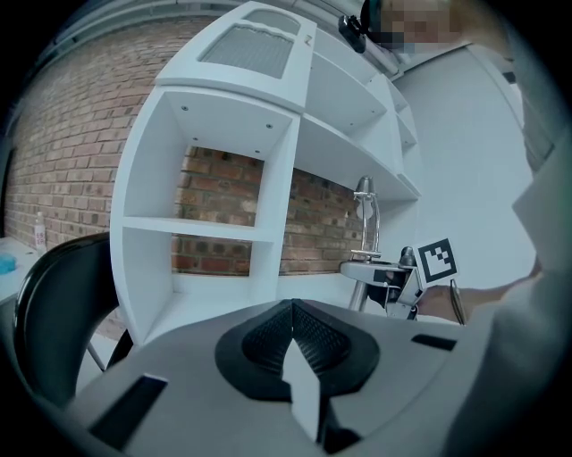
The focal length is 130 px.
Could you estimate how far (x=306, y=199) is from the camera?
0.588m

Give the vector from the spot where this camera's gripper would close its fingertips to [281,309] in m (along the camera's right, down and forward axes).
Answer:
(-0.012, 0.003, -0.022)

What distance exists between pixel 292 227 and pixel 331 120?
552mm

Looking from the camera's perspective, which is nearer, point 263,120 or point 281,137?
point 263,120

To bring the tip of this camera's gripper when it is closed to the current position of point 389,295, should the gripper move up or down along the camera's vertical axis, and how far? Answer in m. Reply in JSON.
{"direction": "down", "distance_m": 0.060}

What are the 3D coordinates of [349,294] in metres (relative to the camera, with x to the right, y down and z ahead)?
(0.312, 0.324, 0.603)

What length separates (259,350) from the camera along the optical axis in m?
0.062

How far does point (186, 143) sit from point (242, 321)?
474 millimetres

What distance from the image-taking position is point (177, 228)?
0.165 metres

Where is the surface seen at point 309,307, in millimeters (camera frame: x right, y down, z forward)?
(17, 56, 89)

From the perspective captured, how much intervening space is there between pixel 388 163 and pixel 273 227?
50.0 centimetres

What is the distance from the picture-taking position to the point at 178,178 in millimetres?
318

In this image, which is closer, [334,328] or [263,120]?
[334,328]

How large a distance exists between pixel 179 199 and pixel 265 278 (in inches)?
16.39

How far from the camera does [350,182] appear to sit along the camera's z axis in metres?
0.528

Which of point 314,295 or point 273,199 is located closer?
point 273,199

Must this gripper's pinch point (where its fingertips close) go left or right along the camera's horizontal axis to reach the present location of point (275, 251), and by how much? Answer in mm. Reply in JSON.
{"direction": "left", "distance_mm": 27}

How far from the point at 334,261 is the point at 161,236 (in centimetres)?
72.8

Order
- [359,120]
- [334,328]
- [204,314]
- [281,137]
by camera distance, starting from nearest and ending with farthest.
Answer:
[334,328] < [281,137] < [204,314] < [359,120]

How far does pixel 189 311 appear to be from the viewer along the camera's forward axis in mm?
284

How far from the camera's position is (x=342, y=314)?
0.075 m

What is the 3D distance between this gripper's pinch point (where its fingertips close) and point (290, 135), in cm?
25.7

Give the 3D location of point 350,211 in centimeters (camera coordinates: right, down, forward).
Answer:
(35.8, -10.4, 70.6)

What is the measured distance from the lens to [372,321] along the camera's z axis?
0.201 feet

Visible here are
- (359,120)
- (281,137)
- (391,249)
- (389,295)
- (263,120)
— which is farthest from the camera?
(391,249)

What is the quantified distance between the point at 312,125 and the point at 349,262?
0.294 m

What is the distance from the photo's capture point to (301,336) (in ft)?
0.280
